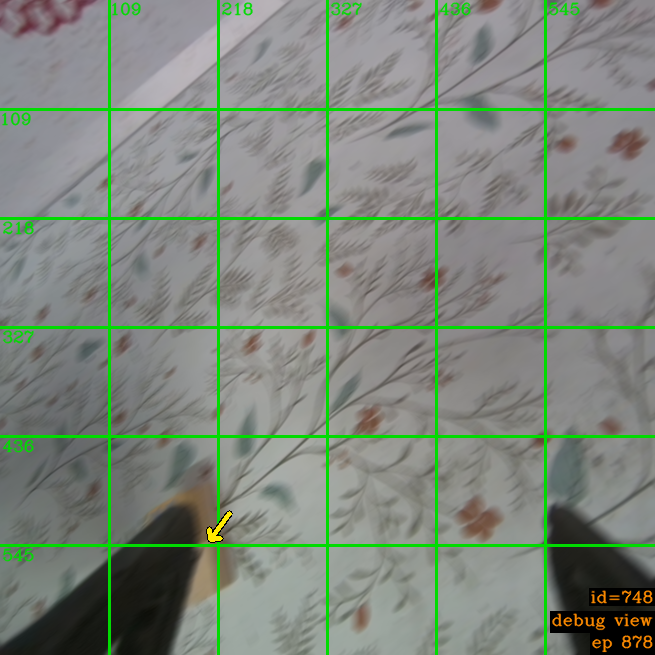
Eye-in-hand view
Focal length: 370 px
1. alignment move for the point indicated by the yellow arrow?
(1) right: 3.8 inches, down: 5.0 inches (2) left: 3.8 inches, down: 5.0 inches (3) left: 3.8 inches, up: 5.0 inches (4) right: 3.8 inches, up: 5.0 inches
(2)
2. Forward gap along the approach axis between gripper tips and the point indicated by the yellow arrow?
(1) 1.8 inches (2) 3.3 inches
(2)
